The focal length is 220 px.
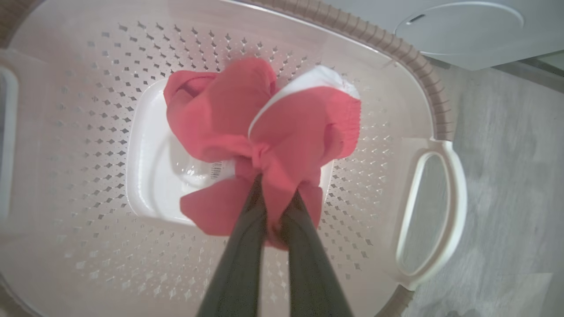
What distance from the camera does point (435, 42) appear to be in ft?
0.93

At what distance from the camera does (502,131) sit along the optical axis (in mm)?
452

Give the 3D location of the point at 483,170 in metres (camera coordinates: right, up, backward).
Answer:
(0.428, -0.007, -0.444)

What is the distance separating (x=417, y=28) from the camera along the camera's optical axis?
0.26 meters

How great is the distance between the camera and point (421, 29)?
0.846ft

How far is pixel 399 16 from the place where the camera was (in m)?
0.24

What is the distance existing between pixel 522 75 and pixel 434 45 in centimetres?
36.0

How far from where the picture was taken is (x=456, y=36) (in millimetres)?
262

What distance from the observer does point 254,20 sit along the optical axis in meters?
0.16

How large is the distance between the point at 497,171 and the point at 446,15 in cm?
41.6

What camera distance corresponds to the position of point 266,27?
16.4cm

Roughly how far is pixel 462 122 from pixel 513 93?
173 mm

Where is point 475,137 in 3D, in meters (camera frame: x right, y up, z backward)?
(0.396, 0.060, -0.430)

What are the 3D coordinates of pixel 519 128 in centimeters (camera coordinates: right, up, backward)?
(54.2, 8.8, -46.7)

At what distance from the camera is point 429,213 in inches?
16.32
